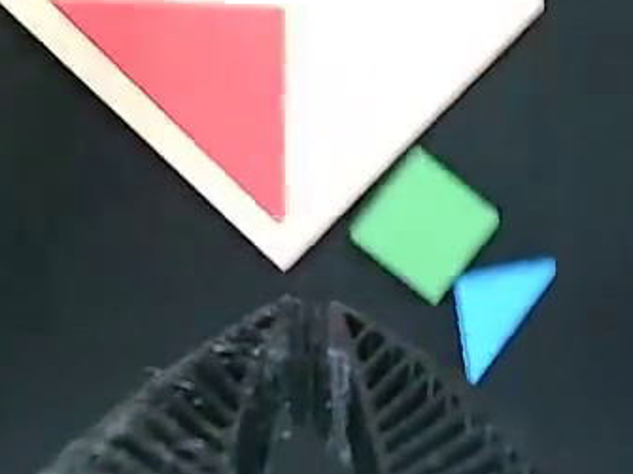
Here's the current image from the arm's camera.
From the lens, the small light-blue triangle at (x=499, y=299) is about 11.4 inches away.
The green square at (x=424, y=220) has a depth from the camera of 11.1 inches.
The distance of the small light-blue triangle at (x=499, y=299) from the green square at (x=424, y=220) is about 1.5 inches.
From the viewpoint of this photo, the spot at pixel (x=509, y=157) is 11.5 inches away.
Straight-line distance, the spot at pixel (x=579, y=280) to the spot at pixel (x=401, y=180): 3.0 inches.
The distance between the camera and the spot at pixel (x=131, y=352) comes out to 11.2 inches.
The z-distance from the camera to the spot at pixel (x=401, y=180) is 11.0 inches.
